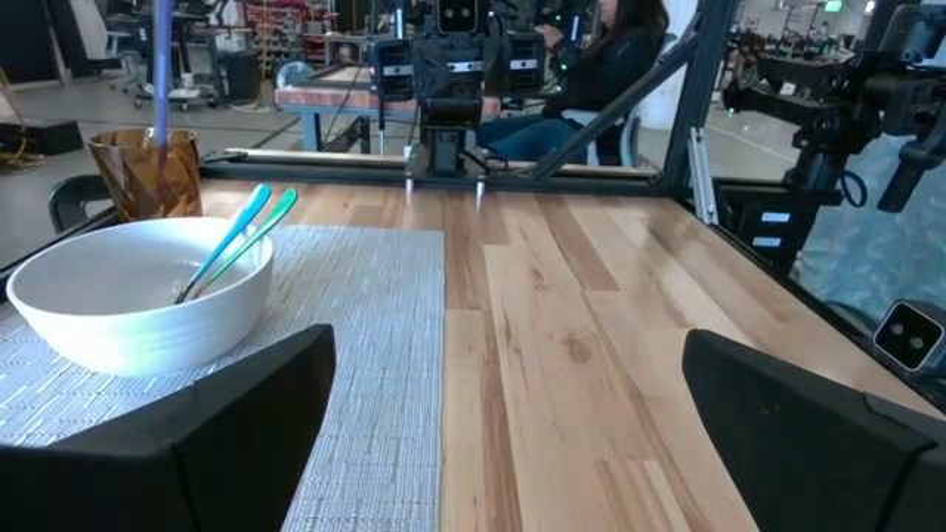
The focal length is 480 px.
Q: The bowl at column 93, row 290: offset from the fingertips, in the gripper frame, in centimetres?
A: Left by 30.7cm / down by 8.4cm / forward by 24.2cm.
